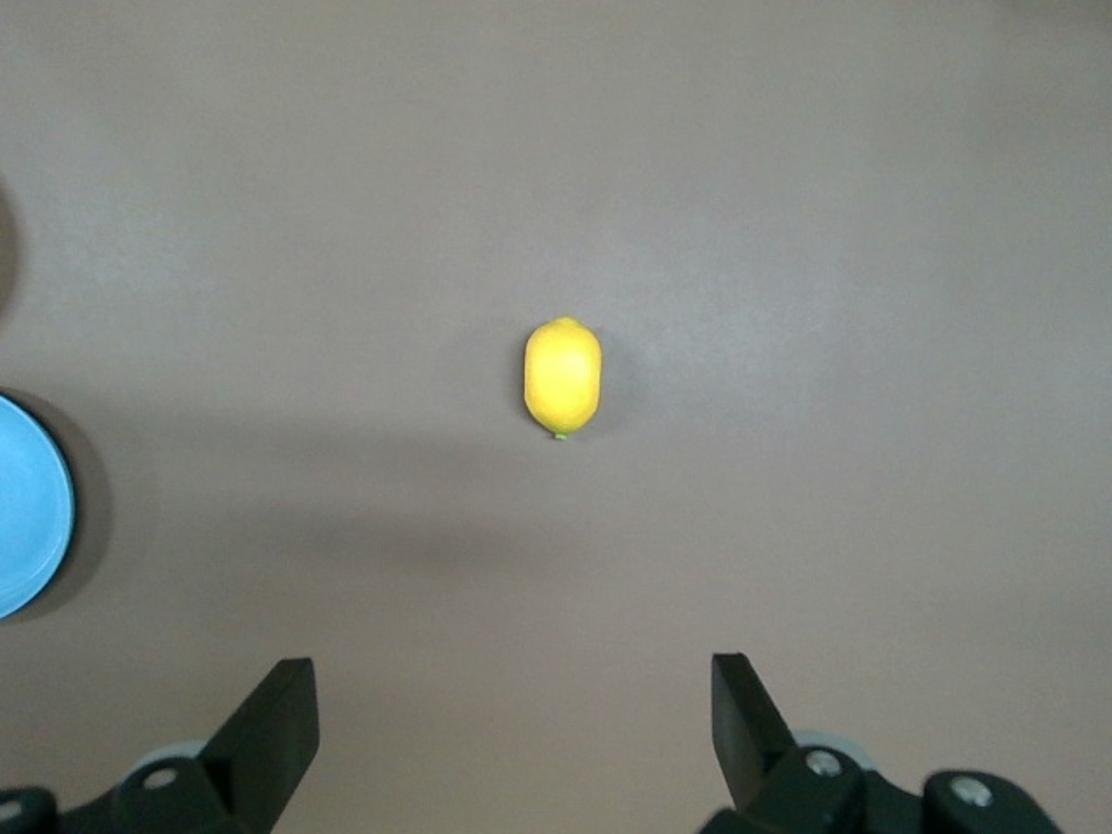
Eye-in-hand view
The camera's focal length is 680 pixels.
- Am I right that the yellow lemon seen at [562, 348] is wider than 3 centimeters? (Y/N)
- Y.
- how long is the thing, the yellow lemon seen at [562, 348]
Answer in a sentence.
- The length of the yellow lemon seen at [562, 348] is about 9 centimeters.
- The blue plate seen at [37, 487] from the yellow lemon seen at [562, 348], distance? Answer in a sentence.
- Measured in 3D, the distance from the blue plate seen at [37, 487] to the yellow lemon seen at [562, 348] is 44 centimeters.
